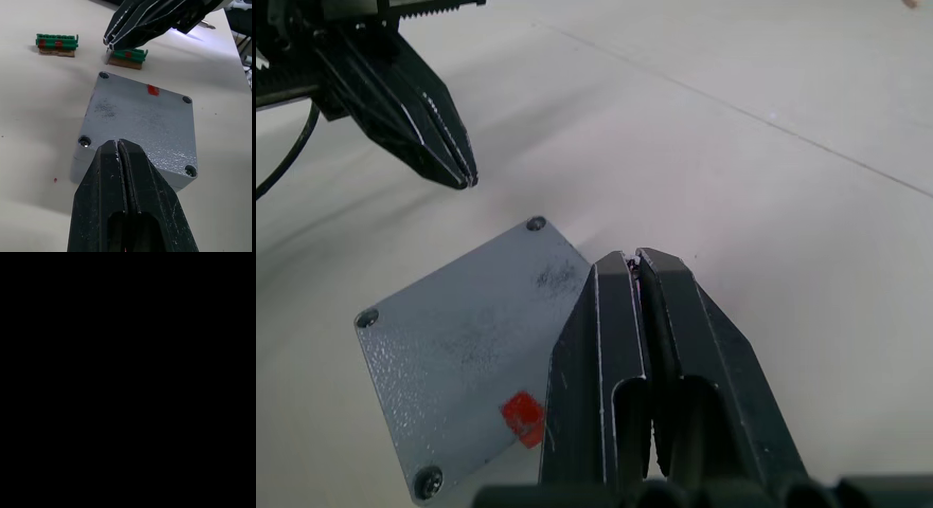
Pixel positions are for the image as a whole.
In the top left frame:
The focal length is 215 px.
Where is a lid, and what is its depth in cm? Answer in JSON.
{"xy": [140, 116], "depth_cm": 14.5}
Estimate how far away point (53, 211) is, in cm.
13.7
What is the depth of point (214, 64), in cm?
29.3
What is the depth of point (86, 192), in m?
0.07
